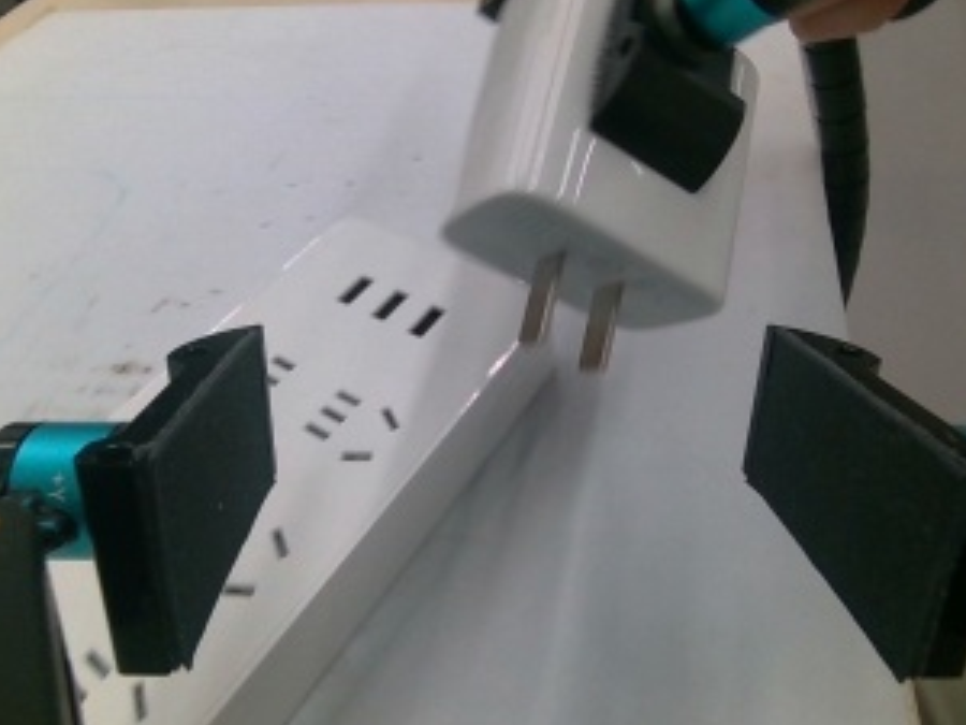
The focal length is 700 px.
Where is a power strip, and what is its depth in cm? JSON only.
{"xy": [407, 378], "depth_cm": 19.4}
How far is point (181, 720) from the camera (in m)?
0.140
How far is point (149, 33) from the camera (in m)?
0.457
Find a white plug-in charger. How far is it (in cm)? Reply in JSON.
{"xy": [574, 217], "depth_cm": 11.2}
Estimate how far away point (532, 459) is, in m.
0.207
